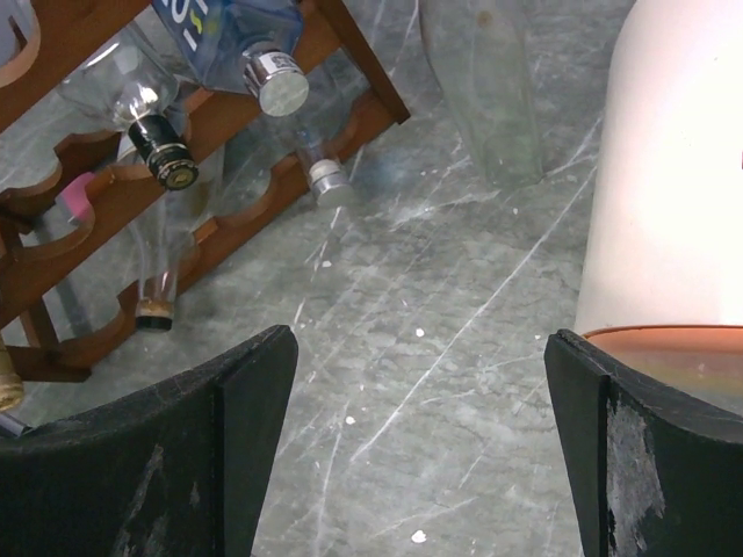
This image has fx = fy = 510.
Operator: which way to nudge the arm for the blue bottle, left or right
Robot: Left.
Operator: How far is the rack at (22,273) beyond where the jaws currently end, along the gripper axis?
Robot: Roughly 15.7 cm.
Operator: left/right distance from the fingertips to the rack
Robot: 30.5 cm left.
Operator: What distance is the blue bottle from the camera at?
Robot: Roughly 29.9 cm.
